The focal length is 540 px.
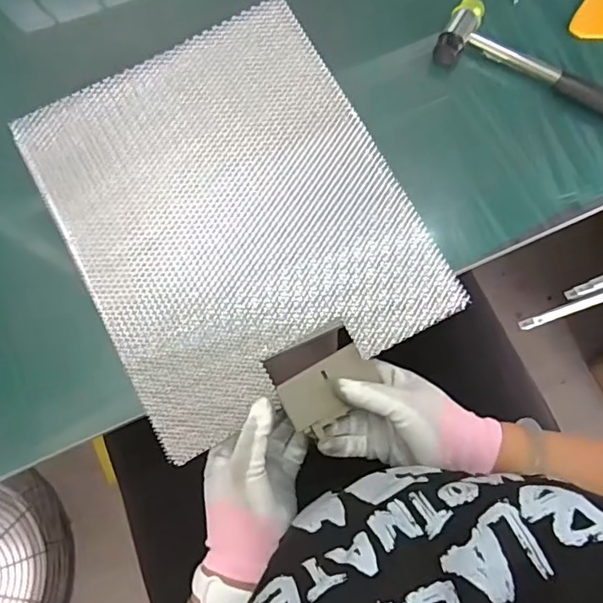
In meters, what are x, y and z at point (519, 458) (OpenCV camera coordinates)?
(0.167, 0.121, 0.421)

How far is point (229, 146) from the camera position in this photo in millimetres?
484

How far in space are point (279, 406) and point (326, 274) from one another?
0.117 m

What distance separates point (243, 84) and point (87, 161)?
0.156 m

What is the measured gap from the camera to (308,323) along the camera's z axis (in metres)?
0.450

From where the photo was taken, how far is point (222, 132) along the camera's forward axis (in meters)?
0.485

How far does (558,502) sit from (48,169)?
0.452 meters

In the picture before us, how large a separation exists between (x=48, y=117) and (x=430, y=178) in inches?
31.50

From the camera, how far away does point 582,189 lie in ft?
2.653

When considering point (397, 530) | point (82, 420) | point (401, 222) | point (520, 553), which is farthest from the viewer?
point (82, 420)

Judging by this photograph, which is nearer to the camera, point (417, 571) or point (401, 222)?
point (417, 571)

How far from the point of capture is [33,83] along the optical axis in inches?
43.38

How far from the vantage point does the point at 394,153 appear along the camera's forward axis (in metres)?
1.101

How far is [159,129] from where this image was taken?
48.2 centimetres

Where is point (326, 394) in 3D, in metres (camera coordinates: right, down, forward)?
(0.020, 0.078, 0.455)

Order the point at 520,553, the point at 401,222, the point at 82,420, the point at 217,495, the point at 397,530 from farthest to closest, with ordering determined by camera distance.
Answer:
1. the point at 82,420
2. the point at 401,222
3. the point at 217,495
4. the point at 397,530
5. the point at 520,553

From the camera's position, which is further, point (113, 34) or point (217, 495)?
point (113, 34)

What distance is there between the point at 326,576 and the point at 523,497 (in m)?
0.113

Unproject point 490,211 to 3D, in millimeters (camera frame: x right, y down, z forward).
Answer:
(370, -178, 1067)

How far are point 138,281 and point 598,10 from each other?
0.479 m

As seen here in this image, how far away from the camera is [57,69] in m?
1.119

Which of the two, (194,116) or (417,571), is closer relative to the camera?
(417,571)

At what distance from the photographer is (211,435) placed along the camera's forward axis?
44.0 centimetres
